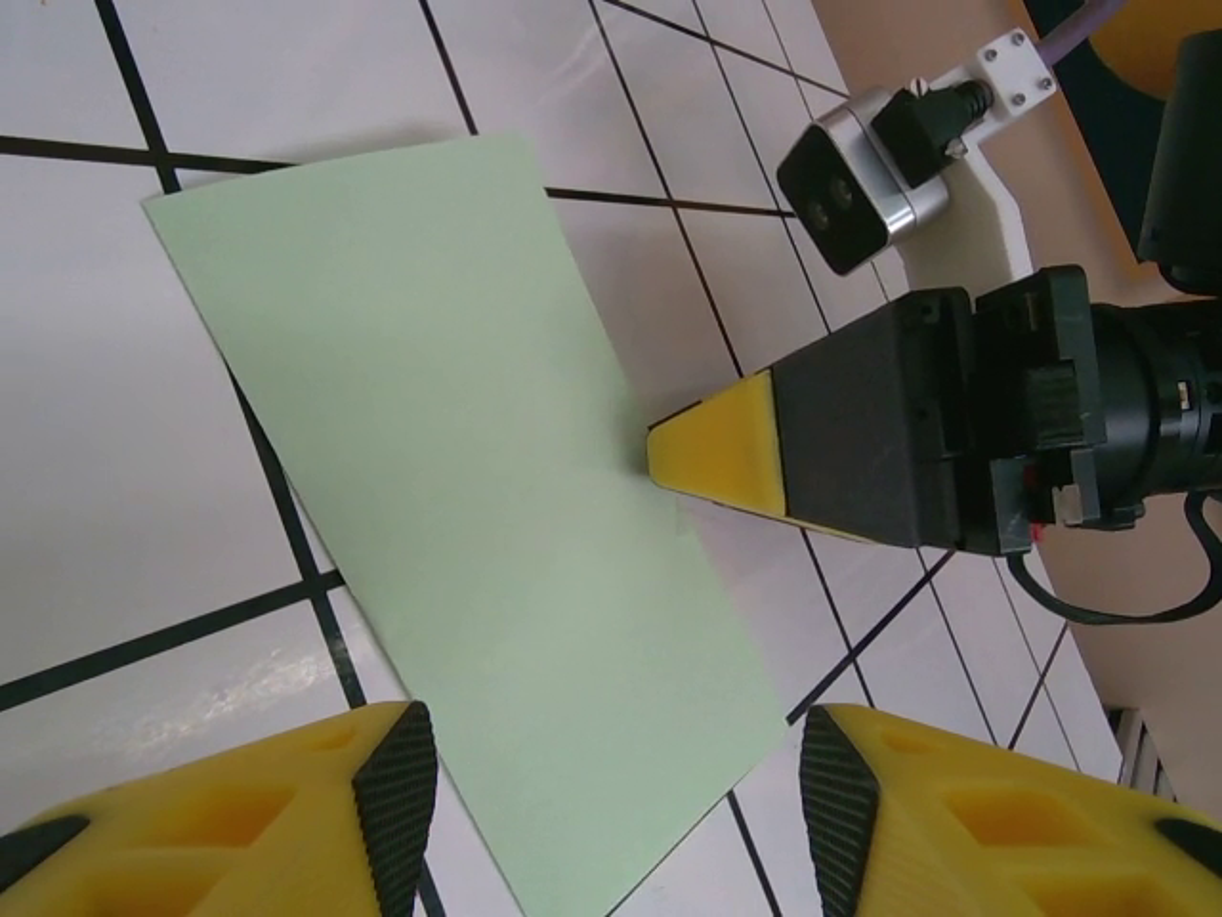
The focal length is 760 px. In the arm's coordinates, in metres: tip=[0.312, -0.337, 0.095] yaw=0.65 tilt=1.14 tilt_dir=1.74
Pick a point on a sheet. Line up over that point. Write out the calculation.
Sheet: pixel (459, 476)
Going straight down, the gripper lands at: (310, 778)
Error right in the image ≈ 0.025 m
Error up in the image ≈ 0.075 m
Image right, in the arm's axes = (cos(yaw), sin(yaw)) = (cos(0.65), sin(0.65)) = (0.796, 0.605)
Image up, in the arm's axes = (-sin(yaw), cos(yaw)) = (-0.605, 0.796)
Move = error right · image right + error up · image up = 0.025 · (0.796, 0.605) + 0.075 · (-0.605, 0.796) = (-0.025, 0.075) m
New position = tip + move = (0.312, -0.337) + (-0.025, 0.075) = (0.287, -0.262) m
Distance to move = √((-0.025)² + 0.075²) = 0.079 m
Lined up to begin with (within 0.02 m)? 0.079 ≥ 0.02, so no
